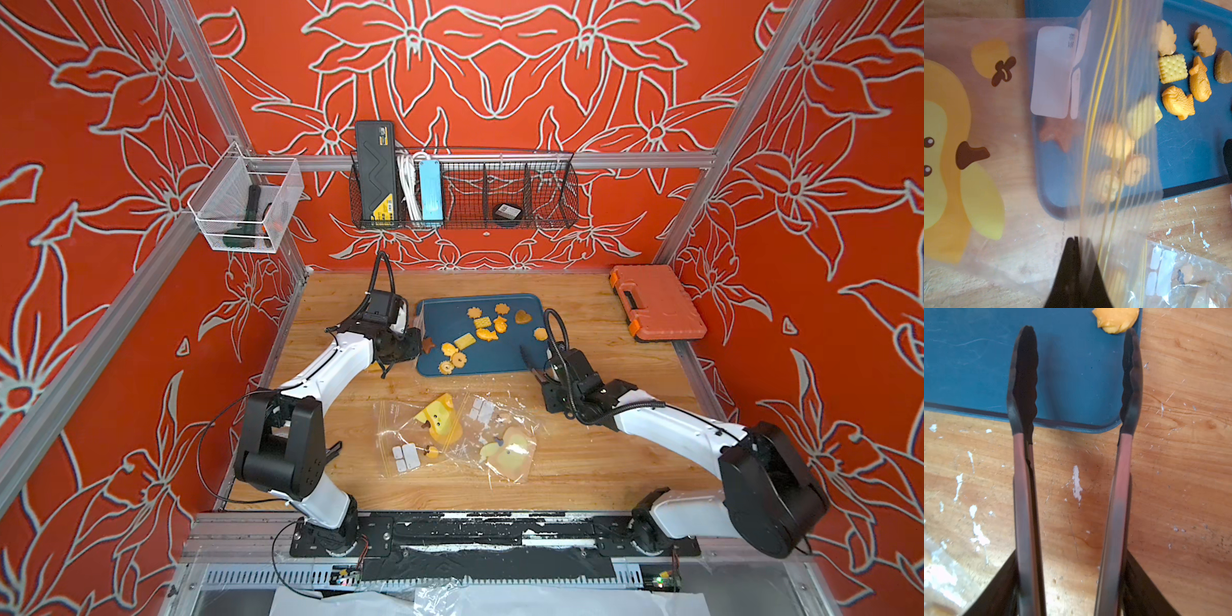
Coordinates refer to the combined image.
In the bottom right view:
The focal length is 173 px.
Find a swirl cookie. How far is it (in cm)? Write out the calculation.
Position in the image: (1115, 318)
Opposite edges: (1097, 321), (1136, 321)
Size in the image = 1136 − 1097 = 39 px
Real size ≈ 3.5 cm
Depth = focal length × real size / size in the image = 173 × 3.5 / 39 = 15.5 cm
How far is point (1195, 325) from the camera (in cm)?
18.2
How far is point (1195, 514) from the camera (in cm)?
15.1
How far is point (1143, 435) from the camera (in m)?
0.161
